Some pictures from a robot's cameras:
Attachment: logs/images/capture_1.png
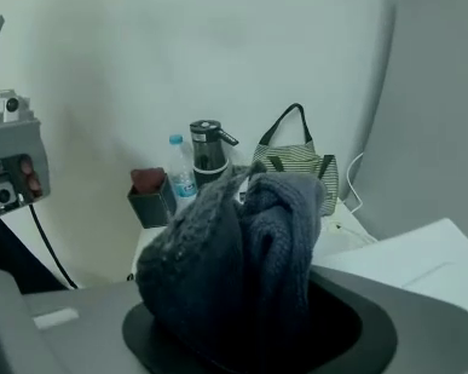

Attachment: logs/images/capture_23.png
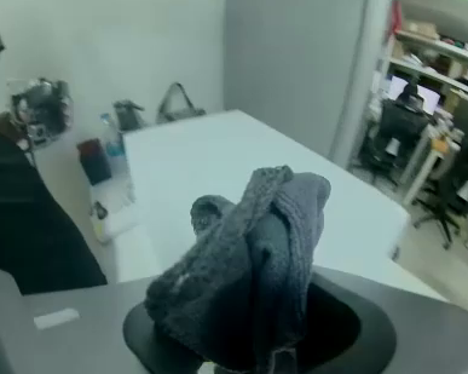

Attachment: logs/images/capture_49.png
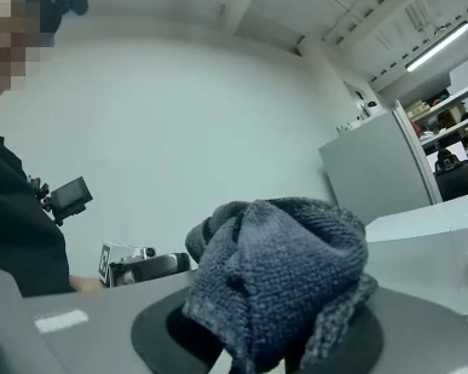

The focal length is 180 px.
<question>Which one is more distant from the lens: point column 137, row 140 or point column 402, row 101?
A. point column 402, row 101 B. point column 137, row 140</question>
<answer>A</answer>
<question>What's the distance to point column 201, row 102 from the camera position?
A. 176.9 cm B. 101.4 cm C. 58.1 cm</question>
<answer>B</answer>
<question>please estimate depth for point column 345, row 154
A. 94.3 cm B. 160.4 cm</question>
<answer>A</answer>
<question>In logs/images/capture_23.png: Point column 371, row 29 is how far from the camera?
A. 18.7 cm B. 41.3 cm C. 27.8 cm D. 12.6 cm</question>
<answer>C</answer>
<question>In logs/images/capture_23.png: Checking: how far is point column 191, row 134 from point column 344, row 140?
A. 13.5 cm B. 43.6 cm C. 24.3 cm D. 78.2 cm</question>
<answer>B</answer>
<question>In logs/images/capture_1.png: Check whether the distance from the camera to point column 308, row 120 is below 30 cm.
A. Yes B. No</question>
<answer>B</answer>
